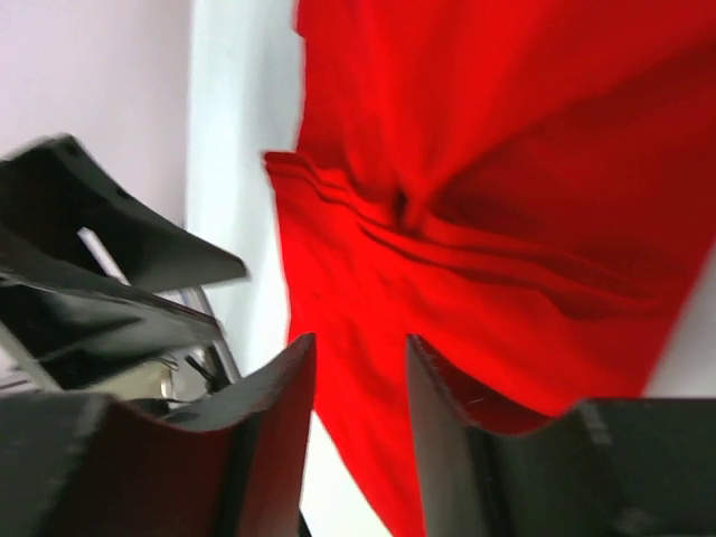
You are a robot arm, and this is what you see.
Taking depth into account, pixel (115, 320) and pixel (210, 28) are 0.332 m apart.
Pixel (210, 28) sits 0.411 m from the camera.
The range from the camera to pixel (523, 248) is 0.157 m.
Relative to the camera, pixel (115, 320) sits at a depth of 0.214 m.
The 3D distance between pixel (523, 248) and pixel (361, 346) comes to 0.136 m.
The estimated depth of pixel (232, 394) from the camera is 0.093 m.
